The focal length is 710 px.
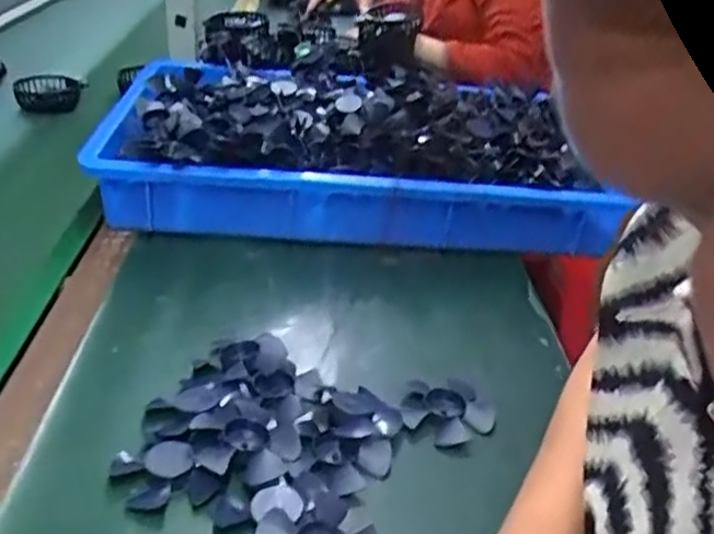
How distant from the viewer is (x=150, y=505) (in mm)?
432

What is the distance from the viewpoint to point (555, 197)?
72.2 centimetres

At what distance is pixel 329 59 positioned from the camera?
934 millimetres

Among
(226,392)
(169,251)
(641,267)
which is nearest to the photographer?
(641,267)

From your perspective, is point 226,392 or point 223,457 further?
point 226,392

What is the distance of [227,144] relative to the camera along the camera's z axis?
67.9 centimetres

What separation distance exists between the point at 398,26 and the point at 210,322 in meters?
0.609

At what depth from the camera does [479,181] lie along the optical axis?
725 mm

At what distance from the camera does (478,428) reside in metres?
0.509

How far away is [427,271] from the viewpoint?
0.710 meters

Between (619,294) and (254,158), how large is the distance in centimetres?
45.2

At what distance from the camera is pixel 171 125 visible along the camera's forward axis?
0.717 m

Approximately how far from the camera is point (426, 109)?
81.0cm

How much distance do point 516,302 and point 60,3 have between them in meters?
1.203

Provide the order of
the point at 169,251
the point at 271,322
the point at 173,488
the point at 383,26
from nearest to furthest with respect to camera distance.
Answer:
the point at 173,488 < the point at 271,322 < the point at 169,251 < the point at 383,26

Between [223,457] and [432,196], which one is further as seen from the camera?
[432,196]

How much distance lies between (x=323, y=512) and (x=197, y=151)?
14.95 inches

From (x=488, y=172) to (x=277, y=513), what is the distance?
43.8 centimetres

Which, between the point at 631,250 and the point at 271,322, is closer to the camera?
the point at 631,250

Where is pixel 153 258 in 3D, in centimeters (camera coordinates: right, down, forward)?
(-19.4, -0.8, 67.6)

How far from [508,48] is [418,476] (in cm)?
86.9

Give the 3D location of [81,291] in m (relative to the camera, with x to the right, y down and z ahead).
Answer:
(-0.240, 0.021, 0.618)

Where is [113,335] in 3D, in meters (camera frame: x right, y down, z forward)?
(-0.189, 0.053, 0.549)
